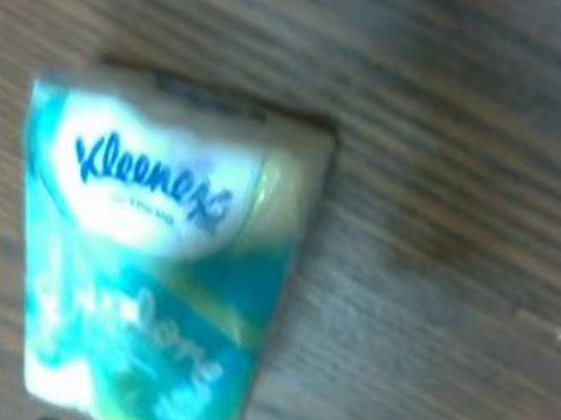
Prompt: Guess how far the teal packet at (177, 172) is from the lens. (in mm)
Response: 92 mm, roughly.

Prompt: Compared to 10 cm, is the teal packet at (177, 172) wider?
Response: No.

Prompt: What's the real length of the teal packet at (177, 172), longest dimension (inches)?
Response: Best guess, 2.8 in.

